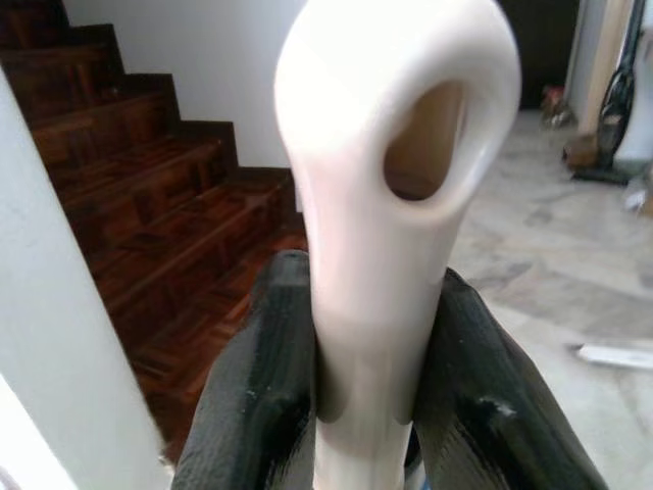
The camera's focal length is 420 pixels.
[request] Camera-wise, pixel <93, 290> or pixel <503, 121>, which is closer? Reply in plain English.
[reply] Pixel <503, 121> is closer to the camera.
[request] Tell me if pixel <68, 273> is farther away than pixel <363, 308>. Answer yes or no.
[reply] yes
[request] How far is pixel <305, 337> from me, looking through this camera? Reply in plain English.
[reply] About 6.4 cm.
